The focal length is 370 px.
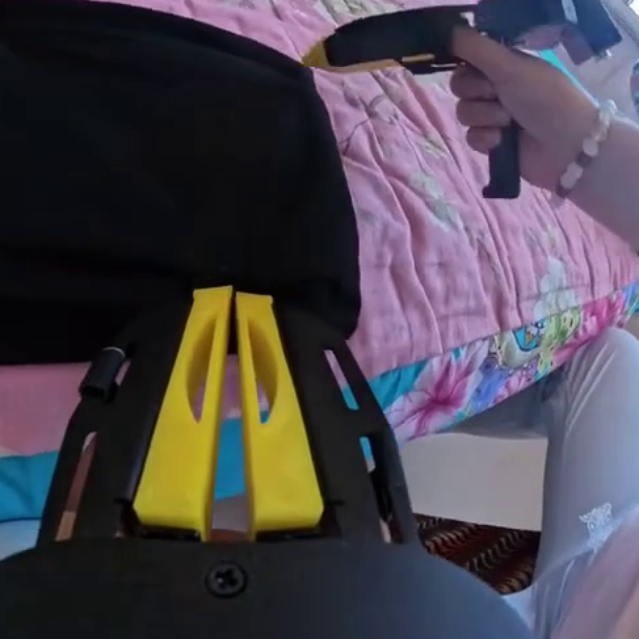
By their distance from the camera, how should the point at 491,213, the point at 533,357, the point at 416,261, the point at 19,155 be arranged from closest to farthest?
the point at 19,155 < the point at 416,261 < the point at 491,213 < the point at 533,357

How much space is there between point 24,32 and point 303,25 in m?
0.341

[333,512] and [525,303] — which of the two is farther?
[525,303]

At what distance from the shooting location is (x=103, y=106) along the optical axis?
0.604 feet

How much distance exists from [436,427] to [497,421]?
412mm

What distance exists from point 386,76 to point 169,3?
270 mm

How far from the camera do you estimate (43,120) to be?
0.161 metres

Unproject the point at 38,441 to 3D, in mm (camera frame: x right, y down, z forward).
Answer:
(-157, 75, 166)

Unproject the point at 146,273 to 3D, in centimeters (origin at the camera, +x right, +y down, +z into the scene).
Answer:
(-9.8, -2.6, 19.4)

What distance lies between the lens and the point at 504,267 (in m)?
0.379

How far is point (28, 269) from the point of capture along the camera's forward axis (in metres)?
0.156

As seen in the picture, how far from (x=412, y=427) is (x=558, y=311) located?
0.268 meters

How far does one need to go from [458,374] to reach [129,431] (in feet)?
1.096

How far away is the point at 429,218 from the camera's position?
0.340 m

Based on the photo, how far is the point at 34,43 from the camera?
0.160m

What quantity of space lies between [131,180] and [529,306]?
42.0 cm

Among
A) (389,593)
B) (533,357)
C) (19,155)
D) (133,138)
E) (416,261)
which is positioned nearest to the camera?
(389,593)

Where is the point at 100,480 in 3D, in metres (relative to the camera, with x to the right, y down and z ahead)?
(-0.040, 0.032, 0.059)

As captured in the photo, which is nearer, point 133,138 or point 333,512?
point 333,512

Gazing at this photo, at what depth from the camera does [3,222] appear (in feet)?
0.478

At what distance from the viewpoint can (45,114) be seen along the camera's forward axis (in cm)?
16.1

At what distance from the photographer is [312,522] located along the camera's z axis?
0.065 meters

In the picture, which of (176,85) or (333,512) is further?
(176,85)
